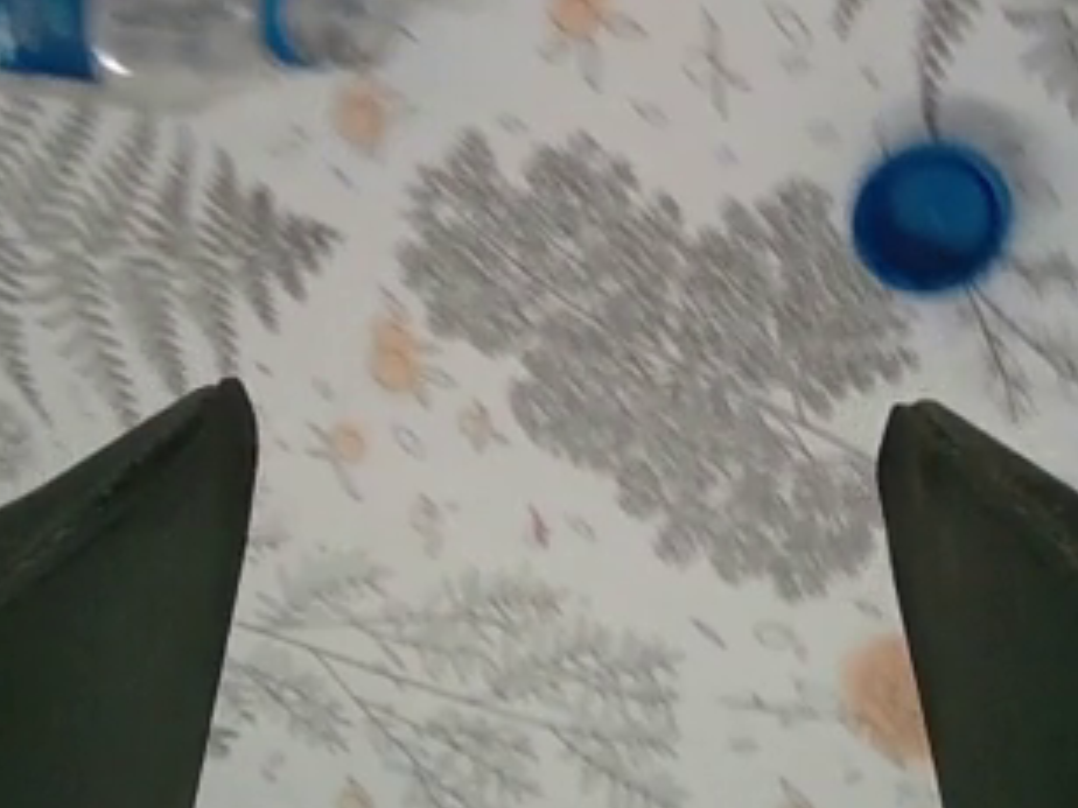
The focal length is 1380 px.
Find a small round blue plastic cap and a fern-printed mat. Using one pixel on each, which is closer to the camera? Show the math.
Small round blue plastic cap: at (932, 215), depth ≈ 27.4 cm
Fern-printed mat: at (610, 302), depth ≈ 30.8 cm
Depths: 27.4 < 30.8
Closer to the camera: small round blue plastic cap
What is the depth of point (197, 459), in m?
0.126
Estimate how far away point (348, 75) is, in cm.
32.8
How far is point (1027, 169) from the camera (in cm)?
27.0
